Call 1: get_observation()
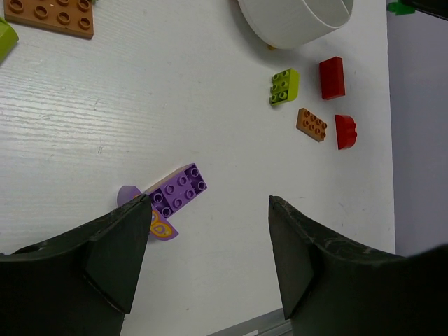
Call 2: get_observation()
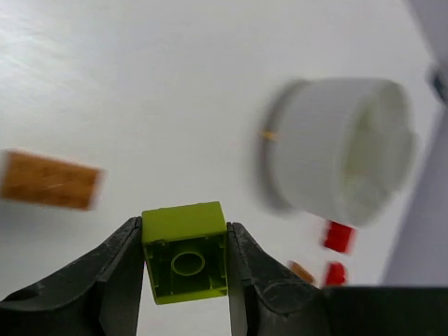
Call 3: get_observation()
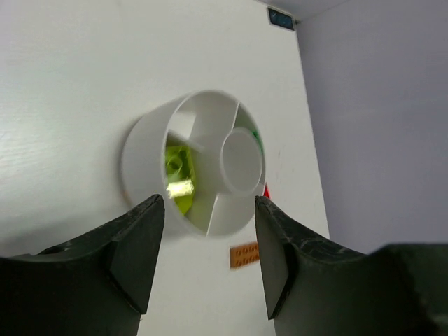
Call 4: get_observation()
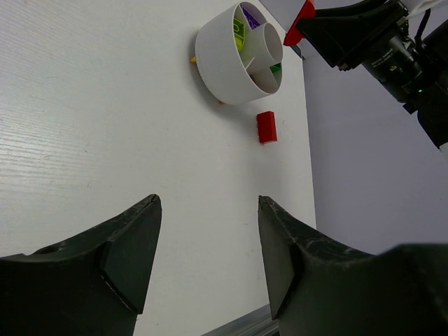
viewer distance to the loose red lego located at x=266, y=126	0.579 m
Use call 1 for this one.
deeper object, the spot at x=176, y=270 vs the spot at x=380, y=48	The spot at x=380, y=48
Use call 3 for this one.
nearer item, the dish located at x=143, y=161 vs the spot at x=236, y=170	The dish located at x=143, y=161
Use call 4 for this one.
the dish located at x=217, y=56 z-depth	0.405 m
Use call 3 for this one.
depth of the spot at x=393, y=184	0.609 m
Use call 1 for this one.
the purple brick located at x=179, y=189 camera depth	0.278 m
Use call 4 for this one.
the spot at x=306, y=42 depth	0.848 m
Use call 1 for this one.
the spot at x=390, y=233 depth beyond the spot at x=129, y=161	0.345 m
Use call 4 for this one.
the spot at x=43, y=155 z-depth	0.266 m
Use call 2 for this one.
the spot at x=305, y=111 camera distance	0.360 m
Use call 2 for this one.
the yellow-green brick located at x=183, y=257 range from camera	0.142 m
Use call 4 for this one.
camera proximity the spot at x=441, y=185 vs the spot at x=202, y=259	The spot at x=202, y=259
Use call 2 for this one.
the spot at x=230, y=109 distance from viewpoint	0.350 m
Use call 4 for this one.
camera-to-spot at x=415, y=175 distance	0.684 m
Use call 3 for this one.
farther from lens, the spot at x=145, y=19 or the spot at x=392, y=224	The spot at x=392, y=224
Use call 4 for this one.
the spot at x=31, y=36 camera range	0.271 m
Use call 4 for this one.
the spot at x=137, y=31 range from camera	0.373 m
